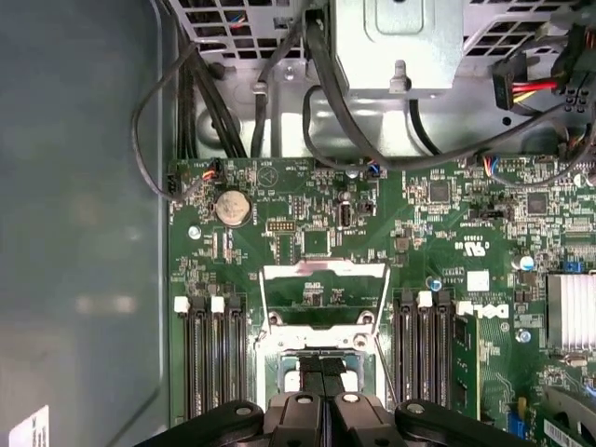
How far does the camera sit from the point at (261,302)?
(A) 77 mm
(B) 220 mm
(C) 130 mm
B
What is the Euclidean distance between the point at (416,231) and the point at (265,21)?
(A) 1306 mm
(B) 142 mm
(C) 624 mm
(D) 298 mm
B
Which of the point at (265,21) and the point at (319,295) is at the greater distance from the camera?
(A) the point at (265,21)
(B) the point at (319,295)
B
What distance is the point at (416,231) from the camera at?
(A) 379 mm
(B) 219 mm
B
